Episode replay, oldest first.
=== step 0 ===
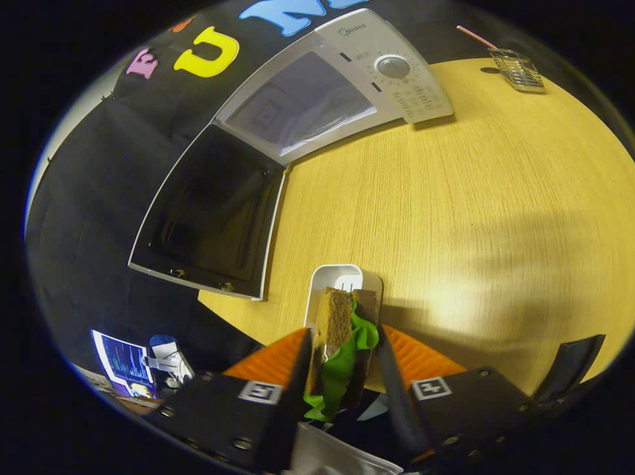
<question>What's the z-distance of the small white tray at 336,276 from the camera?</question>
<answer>25.2 centimeters</answer>
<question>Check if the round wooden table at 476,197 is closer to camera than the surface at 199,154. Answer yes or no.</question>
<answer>Yes</answer>
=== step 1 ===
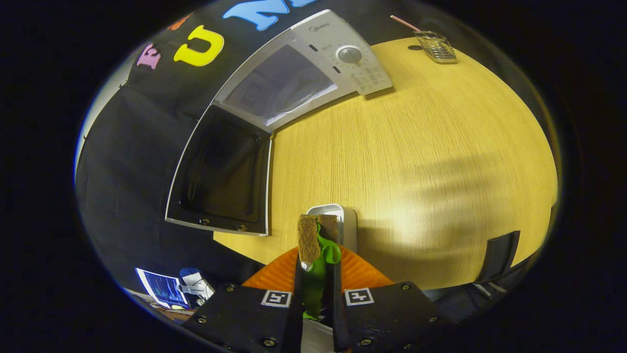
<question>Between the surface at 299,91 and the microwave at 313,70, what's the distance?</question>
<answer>8.4 centimeters</answer>
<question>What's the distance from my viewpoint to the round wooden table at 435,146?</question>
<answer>20.2 centimeters</answer>
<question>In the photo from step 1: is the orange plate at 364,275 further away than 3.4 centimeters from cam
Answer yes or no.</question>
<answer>Yes</answer>
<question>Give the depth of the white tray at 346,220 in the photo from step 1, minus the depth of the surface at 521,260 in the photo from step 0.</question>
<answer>8.9 centimeters</answer>
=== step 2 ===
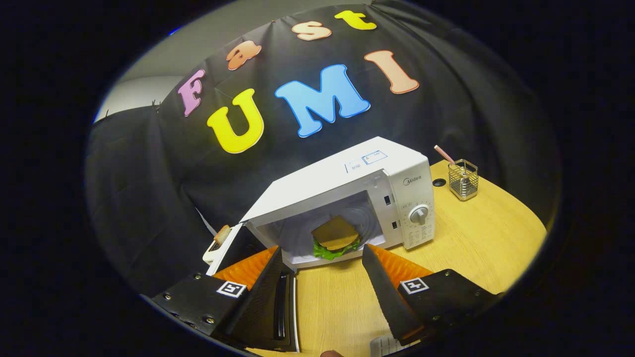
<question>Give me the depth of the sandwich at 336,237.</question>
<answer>36.6 centimeters</answer>
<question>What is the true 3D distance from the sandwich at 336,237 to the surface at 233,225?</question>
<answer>81.2 centimeters</answer>
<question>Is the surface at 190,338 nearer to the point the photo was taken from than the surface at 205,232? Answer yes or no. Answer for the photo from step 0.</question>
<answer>No</answer>
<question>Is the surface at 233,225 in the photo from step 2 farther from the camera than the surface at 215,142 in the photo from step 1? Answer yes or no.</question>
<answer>Yes</answer>
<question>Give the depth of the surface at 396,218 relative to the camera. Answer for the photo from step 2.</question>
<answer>30.0 centimeters</answer>
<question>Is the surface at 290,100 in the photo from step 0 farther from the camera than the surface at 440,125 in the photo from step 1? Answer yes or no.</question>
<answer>Yes</answer>
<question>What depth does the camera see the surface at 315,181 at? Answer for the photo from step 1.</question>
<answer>34.3 centimeters</answer>
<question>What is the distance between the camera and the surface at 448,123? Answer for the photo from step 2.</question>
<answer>53.4 centimeters</answer>
